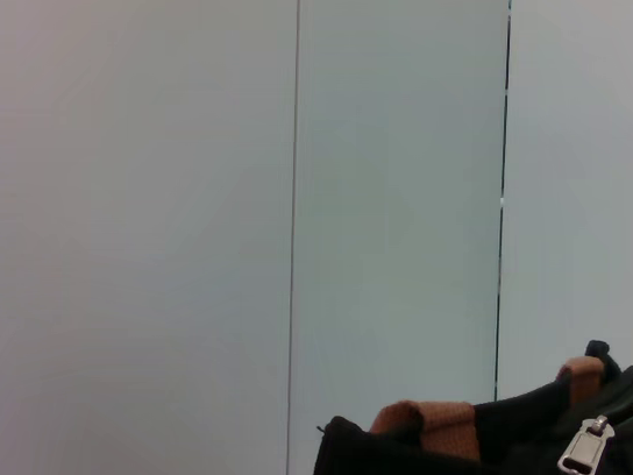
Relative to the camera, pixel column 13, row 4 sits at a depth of 0.373 m.
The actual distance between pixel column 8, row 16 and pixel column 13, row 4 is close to 0.007 m.
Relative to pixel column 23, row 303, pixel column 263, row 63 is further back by 0.134 m.
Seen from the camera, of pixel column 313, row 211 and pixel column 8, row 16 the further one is pixel column 313, row 211.
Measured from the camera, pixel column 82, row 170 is 0.408 m away.
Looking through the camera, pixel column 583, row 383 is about 0.298 m away.
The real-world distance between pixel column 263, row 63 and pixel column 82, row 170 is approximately 0.172 m.
